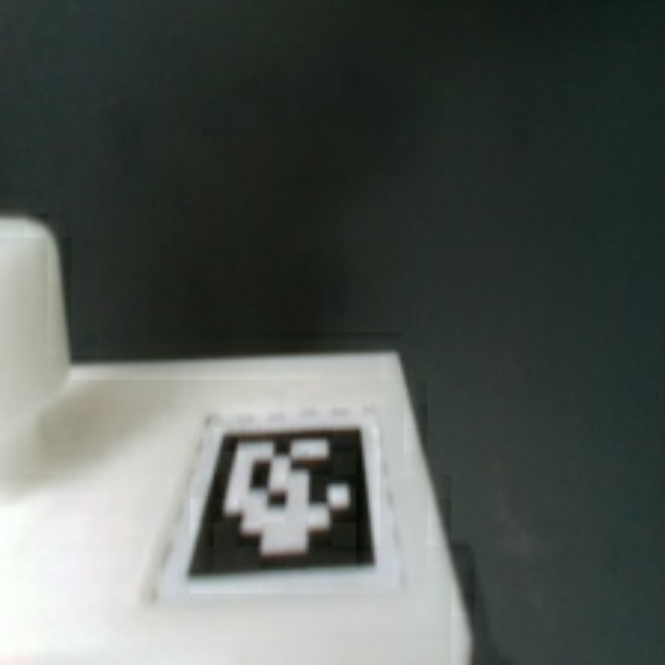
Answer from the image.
What's the z-distance of the surface at 298,161 from the camera, in centimetres? Just the number.
Answer:
12.3
What's the z-distance of the surface at 553,556 from the camera, in centimetres? Just the number.
Answer:
14.4
What's the z-distance of the surface at 304,247 from the camera, in centimetres? Just the number.
Answer:
12.7
What's the z-distance of the surface at 538,149 from the camera, in centimetres? Just the number.
Answer:
12.2
What's the z-distance of the surface at 188,310 from the camera, in centimetres? Just the number.
Answer:
13.1
